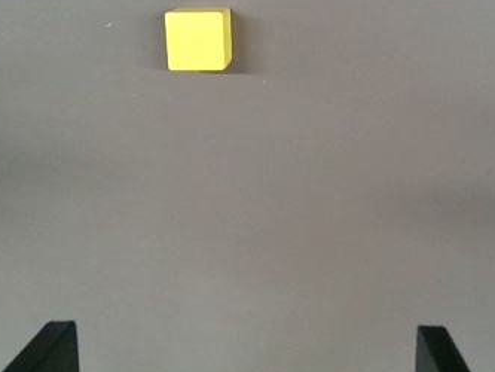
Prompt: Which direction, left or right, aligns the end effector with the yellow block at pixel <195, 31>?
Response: left

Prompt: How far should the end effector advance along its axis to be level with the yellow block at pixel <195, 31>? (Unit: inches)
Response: 13.3 in

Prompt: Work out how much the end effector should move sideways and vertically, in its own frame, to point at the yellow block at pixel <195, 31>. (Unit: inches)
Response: left by 2.6 in, up by 4.1 in

